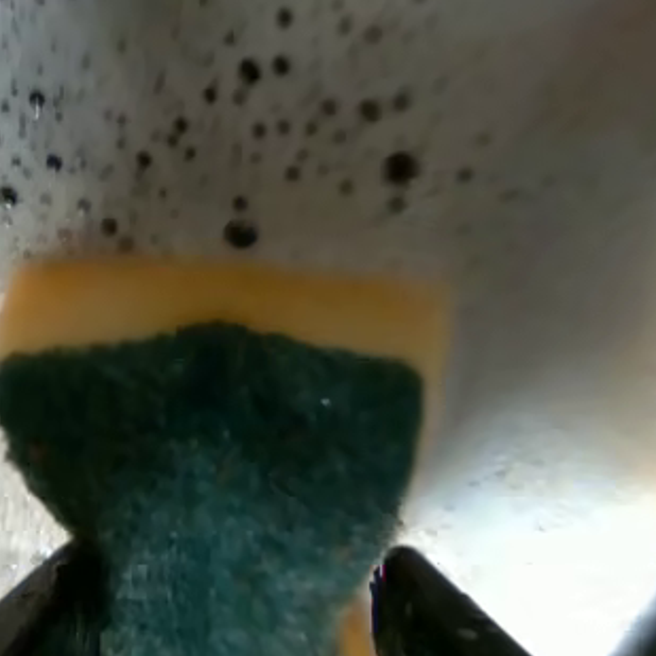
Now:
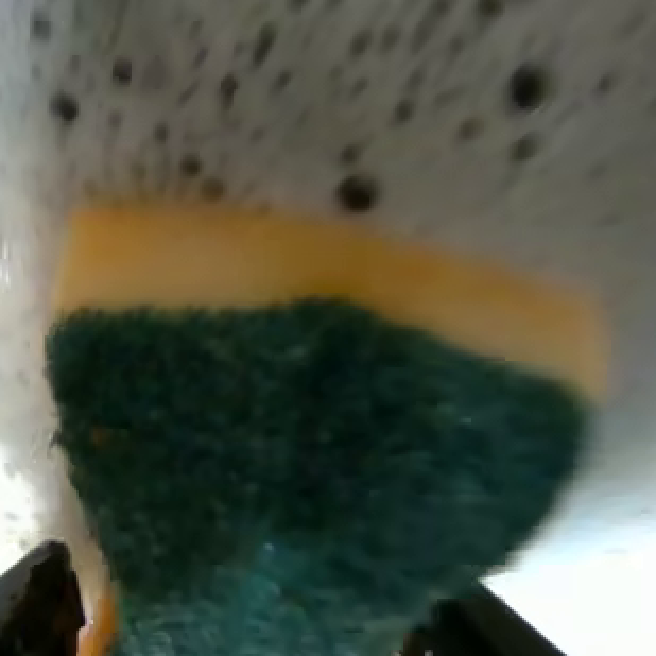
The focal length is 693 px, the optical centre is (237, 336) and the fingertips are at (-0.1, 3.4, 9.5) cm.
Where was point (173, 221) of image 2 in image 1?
[90, 272]
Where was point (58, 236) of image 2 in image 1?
[2, 297]
